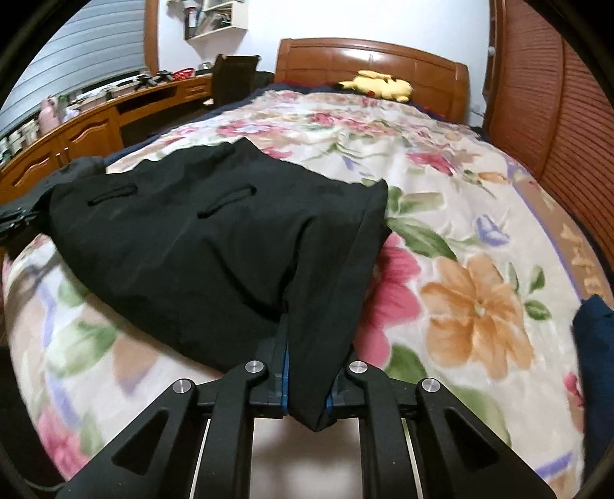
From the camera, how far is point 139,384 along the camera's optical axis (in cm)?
13.5

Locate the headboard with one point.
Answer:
[368, 58]

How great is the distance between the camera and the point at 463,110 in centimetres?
118.5

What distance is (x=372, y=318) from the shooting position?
0.18 metres

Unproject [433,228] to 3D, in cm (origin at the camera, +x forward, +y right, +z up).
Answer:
(27.0, 15.5, 4.5)

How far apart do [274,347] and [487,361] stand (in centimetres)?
17.3

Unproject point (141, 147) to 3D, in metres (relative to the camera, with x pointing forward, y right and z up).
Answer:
(0.611, -0.563, 0.398)

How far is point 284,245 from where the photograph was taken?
0.15m

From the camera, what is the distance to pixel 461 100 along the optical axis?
1.14 metres

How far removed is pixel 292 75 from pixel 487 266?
73.44 inches

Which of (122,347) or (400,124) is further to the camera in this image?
(400,124)

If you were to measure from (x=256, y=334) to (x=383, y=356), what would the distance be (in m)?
0.09

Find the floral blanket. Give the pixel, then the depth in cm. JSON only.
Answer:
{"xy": [480, 215], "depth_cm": 31.8}

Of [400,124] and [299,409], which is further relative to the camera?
[400,124]

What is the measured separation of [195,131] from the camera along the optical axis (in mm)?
693

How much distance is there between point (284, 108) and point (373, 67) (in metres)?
0.87

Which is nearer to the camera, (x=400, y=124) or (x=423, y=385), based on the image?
(x=423, y=385)

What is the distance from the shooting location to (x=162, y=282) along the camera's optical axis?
0.15 m

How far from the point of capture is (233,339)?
0.14 metres
